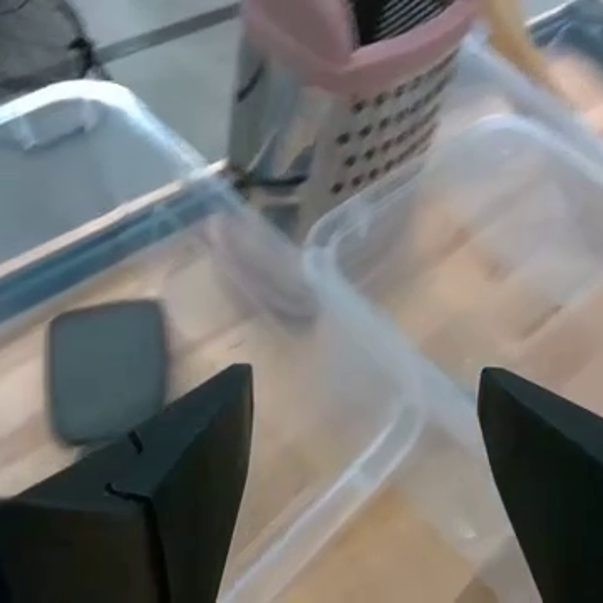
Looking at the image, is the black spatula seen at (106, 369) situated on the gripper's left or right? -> Left
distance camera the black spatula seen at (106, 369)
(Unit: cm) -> 34.3 centimeters
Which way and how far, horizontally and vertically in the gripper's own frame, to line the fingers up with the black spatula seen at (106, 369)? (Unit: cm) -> Left 14.6 centimeters; down 9.9 centimeters
